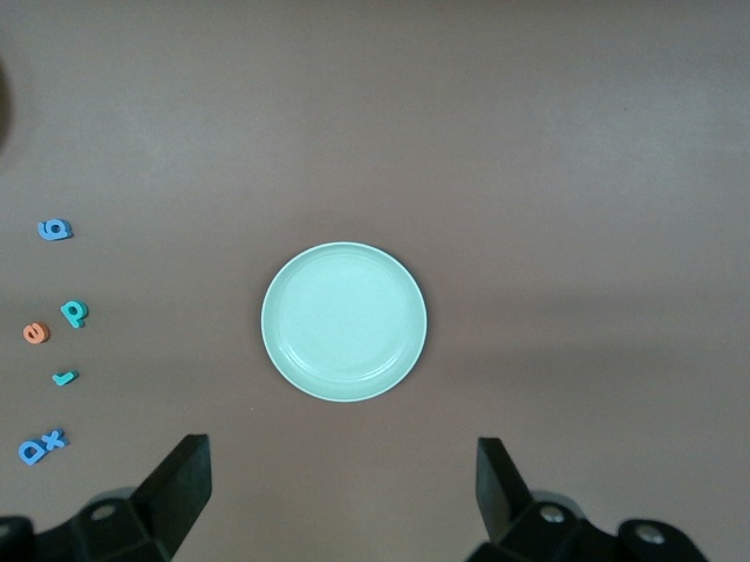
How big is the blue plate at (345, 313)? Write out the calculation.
True span: about 19.8 cm
Edges: (261, 321), (425, 321)
Span in the image = 425 - 261 = 164 px
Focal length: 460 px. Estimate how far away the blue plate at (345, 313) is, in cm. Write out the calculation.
Distance = focal length * true span / span in the image = 460 * 19.8 / 164 = 55.5 cm
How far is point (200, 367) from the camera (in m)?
0.580
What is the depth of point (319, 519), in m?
0.618
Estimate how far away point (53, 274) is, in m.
0.559
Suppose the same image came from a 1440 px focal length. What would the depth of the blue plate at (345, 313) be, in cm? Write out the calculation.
Distance = focal length * true span / span in the image = 1440 * 19.8 / 164 = 173.9 cm
